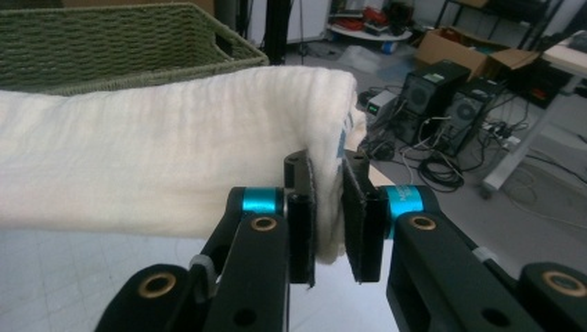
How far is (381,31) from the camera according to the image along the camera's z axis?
2621mm

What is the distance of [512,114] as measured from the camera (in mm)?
2076

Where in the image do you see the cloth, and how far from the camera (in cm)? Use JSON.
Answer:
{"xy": [159, 166], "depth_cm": 13.3}

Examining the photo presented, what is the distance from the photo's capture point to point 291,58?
2.374m

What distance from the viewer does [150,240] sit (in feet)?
1.002

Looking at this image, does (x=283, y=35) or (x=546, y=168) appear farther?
(x=546, y=168)

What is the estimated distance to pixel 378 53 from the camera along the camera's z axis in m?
2.702

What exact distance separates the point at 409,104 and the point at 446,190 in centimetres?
46.6

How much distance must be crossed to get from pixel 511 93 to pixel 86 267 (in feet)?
9.365

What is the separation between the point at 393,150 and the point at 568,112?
76.3 cm

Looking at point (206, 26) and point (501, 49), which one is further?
point (501, 49)

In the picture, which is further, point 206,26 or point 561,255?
point 561,255

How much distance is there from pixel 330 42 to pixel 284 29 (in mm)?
1524

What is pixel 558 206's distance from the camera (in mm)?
1443

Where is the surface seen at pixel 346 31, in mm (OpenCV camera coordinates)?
(465, -1165, 2597)

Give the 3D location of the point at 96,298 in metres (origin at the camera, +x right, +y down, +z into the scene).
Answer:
(-0.170, 0.115, 0.258)

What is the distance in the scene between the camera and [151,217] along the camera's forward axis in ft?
0.446

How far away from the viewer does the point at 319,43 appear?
105.95 inches
